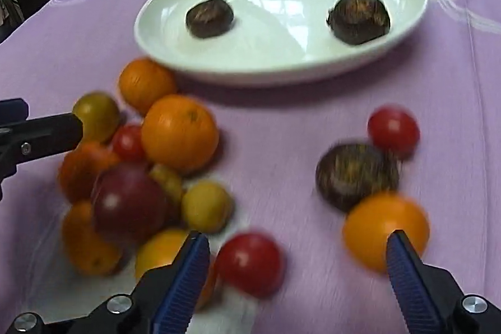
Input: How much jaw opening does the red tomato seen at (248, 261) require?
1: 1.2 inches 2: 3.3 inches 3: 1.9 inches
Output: 1
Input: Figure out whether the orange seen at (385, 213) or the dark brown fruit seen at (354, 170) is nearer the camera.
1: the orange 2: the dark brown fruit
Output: 1
